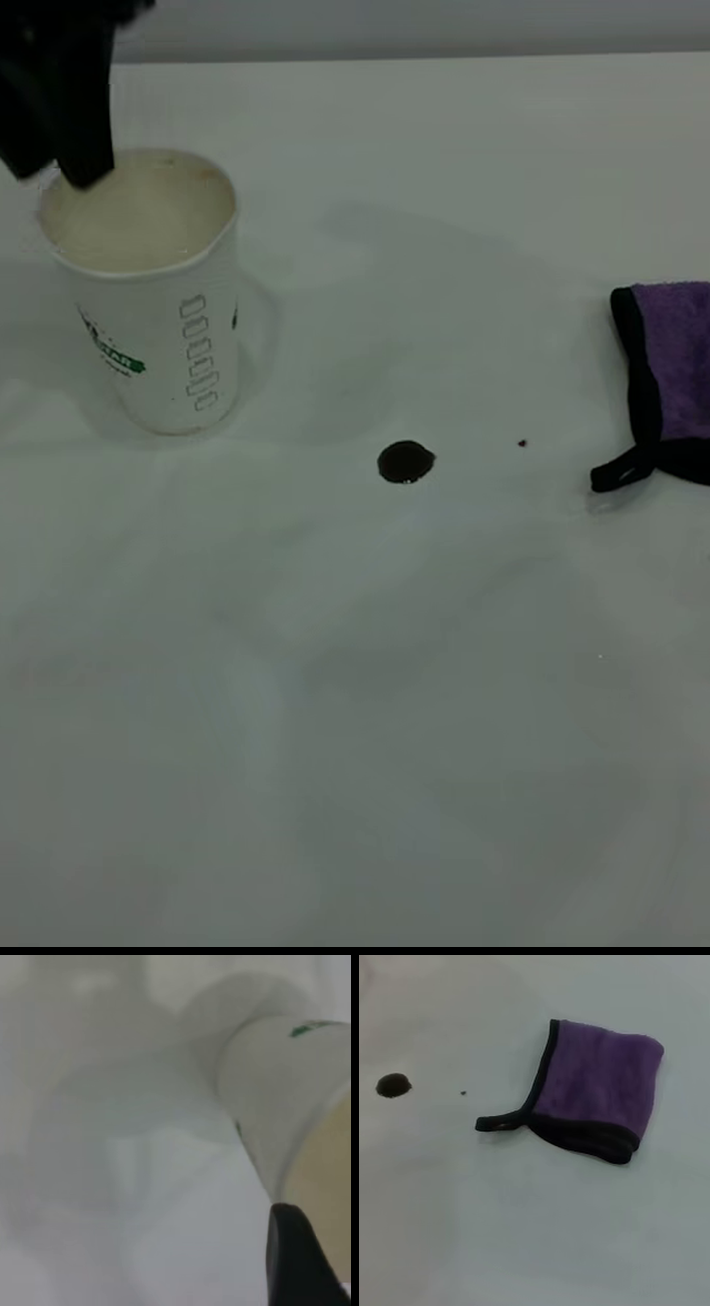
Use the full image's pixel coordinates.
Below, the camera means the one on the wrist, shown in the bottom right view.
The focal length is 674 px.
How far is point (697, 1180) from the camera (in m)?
0.549
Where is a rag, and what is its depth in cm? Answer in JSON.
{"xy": [594, 1093], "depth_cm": 57.1}
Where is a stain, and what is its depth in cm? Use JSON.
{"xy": [391, 1085], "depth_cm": 57.5}
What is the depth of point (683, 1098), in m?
0.592
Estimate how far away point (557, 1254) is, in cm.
50.4
